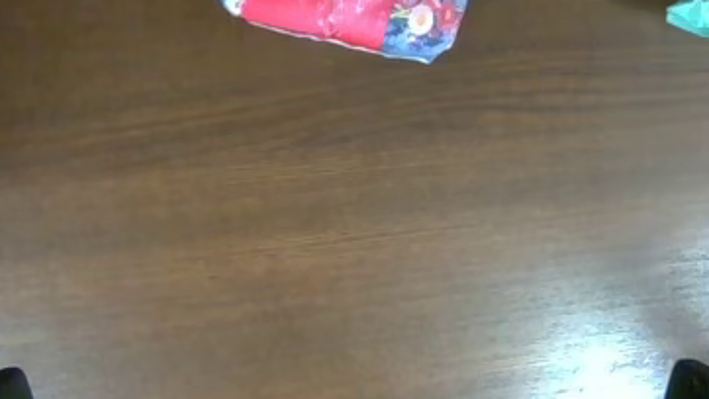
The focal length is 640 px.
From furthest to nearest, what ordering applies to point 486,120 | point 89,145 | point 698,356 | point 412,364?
1. point 698,356
2. point 412,364
3. point 486,120
4. point 89,145

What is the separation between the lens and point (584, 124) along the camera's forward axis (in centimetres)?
40.4

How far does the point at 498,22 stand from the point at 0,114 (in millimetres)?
296

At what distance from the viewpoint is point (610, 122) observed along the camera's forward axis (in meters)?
0.41

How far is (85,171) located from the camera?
0.37m

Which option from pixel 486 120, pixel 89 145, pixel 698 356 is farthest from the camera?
pixel 698 356

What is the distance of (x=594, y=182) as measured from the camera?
0.41m

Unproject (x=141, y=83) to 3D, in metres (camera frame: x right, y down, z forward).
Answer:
(-0.123, -0.067, 0.365)

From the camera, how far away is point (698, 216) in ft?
1.40

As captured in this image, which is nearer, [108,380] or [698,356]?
[108,380]

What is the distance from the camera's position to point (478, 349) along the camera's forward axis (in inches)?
16.73

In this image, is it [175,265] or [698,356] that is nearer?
[175,265]

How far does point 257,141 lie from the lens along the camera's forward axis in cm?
38.0

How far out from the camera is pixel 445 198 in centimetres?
40.2

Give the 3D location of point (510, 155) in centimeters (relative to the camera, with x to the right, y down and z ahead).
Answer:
(9.8, -2.8, 40.2)

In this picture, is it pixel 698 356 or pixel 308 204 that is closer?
pixel 308 204

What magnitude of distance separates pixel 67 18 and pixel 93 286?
15.7 centimetres

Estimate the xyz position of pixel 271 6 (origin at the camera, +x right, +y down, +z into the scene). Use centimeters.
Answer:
(-4.1, -9.5, 31.0)

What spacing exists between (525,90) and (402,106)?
0.259 feet

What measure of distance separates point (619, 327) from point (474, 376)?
10.6cm

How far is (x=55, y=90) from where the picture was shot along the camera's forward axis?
35.9 centimetres

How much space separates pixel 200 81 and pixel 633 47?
270 mm

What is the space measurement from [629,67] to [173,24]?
0.927 ft
